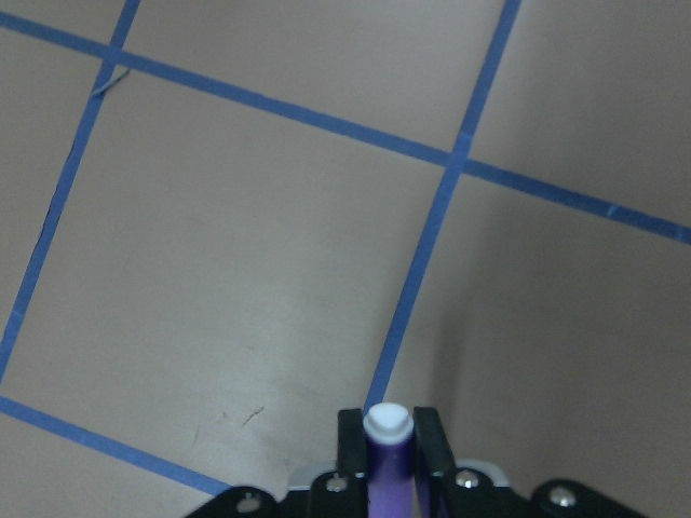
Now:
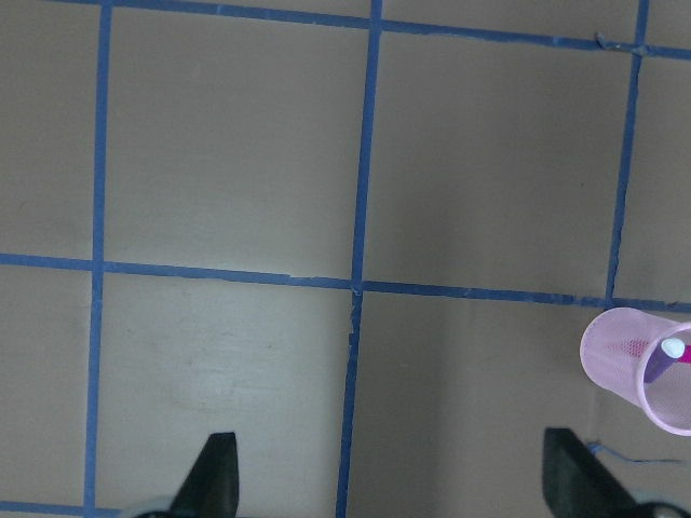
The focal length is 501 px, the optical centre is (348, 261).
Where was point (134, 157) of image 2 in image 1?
[431, 388]
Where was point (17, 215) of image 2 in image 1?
[244, 426]
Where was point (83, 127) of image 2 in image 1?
[371, 329]
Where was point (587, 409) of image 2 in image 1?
out of view
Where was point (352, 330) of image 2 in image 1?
out of view
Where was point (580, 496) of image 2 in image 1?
on the gripper
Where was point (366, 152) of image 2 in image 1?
out of view
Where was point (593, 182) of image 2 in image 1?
out of view
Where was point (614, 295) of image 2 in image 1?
out of view
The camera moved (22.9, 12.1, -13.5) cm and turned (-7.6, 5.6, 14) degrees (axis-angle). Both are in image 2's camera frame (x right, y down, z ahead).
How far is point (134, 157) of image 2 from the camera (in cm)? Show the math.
Same point in image 1: (431, 388)
Lens distortion: small
Corrected for the turn = (431, 388) rotated by (7.6, -5.6, -14) degrees = (400, 302)
Parallax in x = 400 - 134 = 266 px
Pixels from centre = 400 - 348 = 52 px
Depth = (focal length × move right - pixels from centre × move ahead) / parallax = (501 × 22.9 - 52 × (-13.5)) / 266 = (11472.9 - (-702)) / 266 = 12174.9 / 266 = 45.8 cm
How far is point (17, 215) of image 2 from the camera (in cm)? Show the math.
Same point in image 1: (244, 426)
Lens distortion: small
Corrected for the turn = (244, 426) rotated by (7.6, -5.6, -14) degrees = (232, 384)
Parallax in x = 232 - 17 = 215 px
Pixels from centre = 232 - 348 = -116 px
Depth = (focal length × move right - pixels from centre × move ahead) / parallax = (501 × 22.9 - (-116) × (-13.5)) / 215 = (11472.9 - 1566) / 215 = 9906.9 / 215 = 46.1 cm
